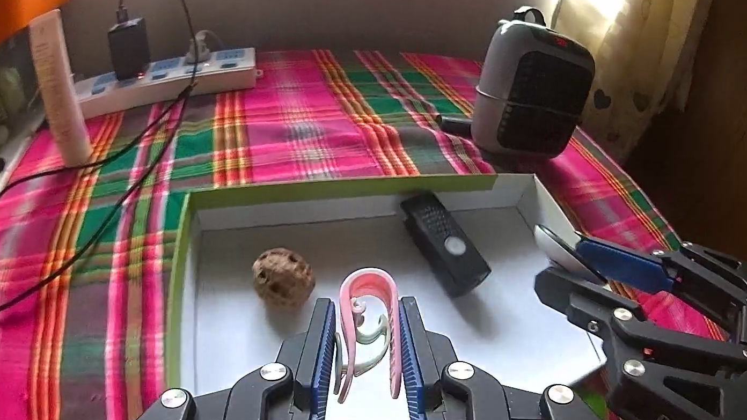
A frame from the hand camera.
If someone at the camera is told to take the leftmost of the two, which do they pick, the black remote or the brown knobbly ball? Answer: The brown knobbly ball
Would the power strip need a longer hook than the brown knobbly ball to pull it in to the camera? Answer: Yes
In a frame centered on the brown knobbly ball with image x pointing right, is the x coordinate of the black remote negative or positive? Answer: Positive
If the robot visits the grey heater first and then the power strip, which way does it travel between them, right or left? Answer: Left
If y coordinates were measured upward from the bottom edge of the photo, which of the grey heater or the black remote would have the smaller y? Answer: The black remote
If the aim is to nudge the grey heater so it ends up further from the power strip, should the gripper contact the grey heater on its right or left side from the camera's perspective? Answer: Left
